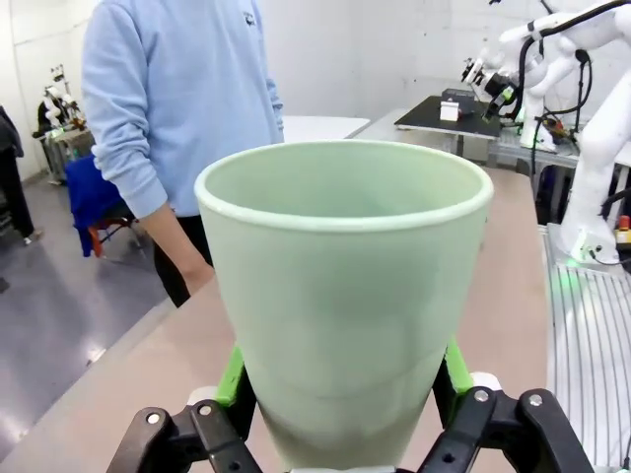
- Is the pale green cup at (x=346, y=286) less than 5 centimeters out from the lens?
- no
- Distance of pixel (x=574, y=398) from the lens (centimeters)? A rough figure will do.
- 48 centimeters
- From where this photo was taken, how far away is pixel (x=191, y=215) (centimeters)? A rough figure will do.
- 72 centimeters
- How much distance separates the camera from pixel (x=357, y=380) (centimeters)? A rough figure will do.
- 9 centimeters
